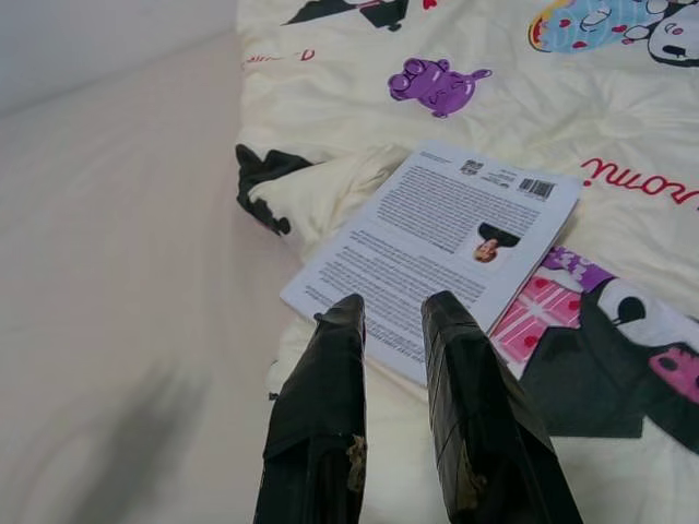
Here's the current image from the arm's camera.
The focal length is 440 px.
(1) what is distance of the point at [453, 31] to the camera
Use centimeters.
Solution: 54.4
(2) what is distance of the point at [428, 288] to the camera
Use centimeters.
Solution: 30.4
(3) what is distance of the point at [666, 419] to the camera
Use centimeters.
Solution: 23.3
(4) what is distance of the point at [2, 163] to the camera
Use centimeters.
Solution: 84.4
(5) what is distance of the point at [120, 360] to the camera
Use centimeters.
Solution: 45.8
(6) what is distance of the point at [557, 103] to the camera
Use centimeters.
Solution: 43.0
